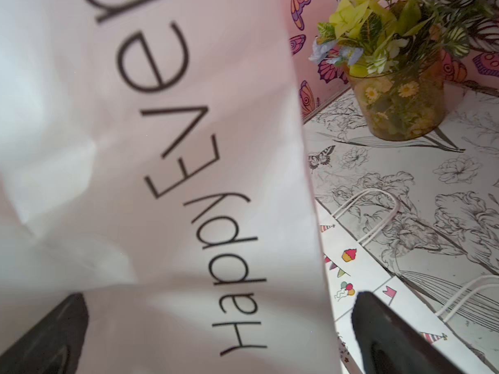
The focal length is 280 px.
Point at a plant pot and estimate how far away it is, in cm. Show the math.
Location: (397, 102)
Edges: (396, 72), (413, 139)
Apparent size = √((413 - 396)² + (139 - 72)²) = 69 px
True size ≈ 14.1 cm
Distance from the camera = focal length · true size / apparent size = 280 · 14.1 / 69 = 57.2 cm
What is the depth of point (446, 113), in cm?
56.0
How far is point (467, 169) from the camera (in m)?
0.467
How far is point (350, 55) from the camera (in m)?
0.522
